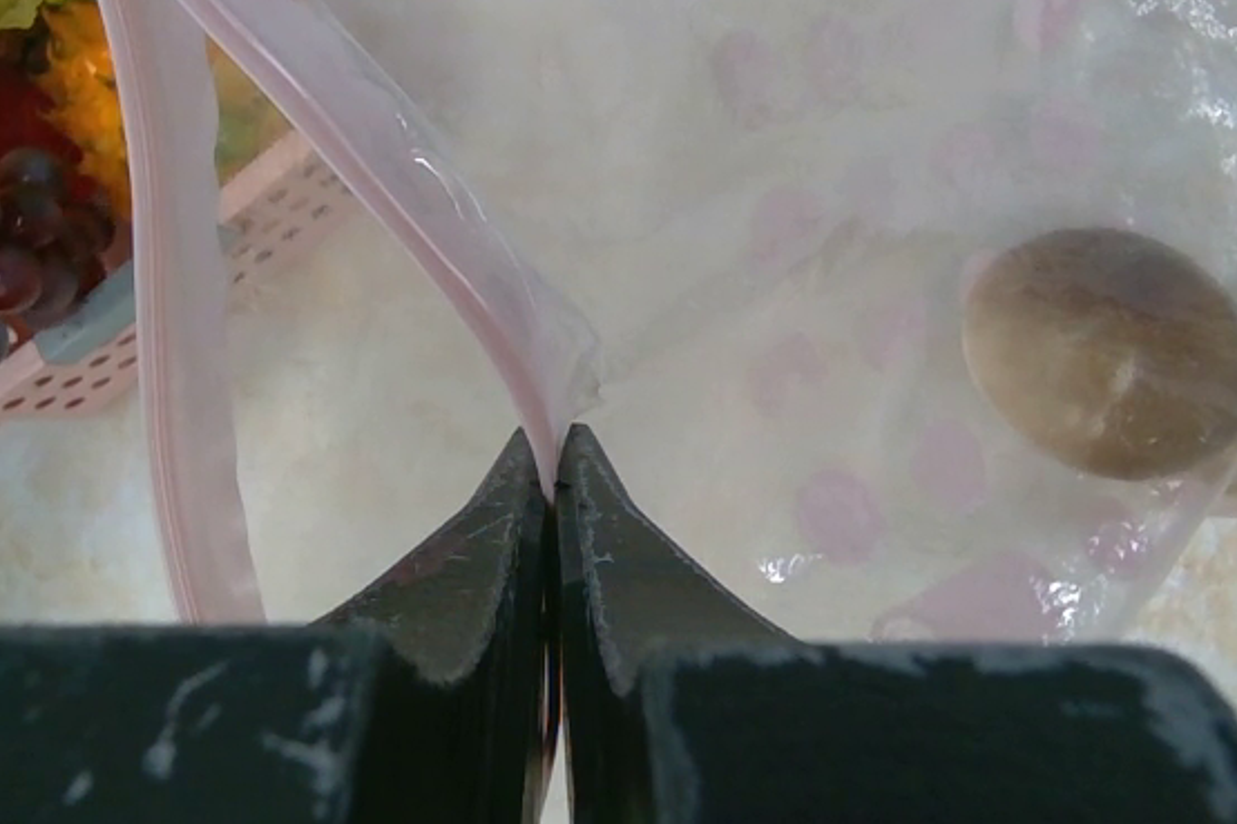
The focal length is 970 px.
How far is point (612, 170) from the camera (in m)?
0.366
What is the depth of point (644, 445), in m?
0.350
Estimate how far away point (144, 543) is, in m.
0.403
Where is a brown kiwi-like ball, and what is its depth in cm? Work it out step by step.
Location: (1110, 351)
Edge pixels: (1010, 250), (1214, 454)
Size in the image = √((1214 − 1010)² + (454 − 250)²) = 288 px
Physical size ≈ 8.8 cm
Distance = focal length × physical size ÷ size in the image = 970 × 8.8 ÷ 288 = 29.6 cm
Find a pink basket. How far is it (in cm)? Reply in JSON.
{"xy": [63, 374], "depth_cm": 35.7}
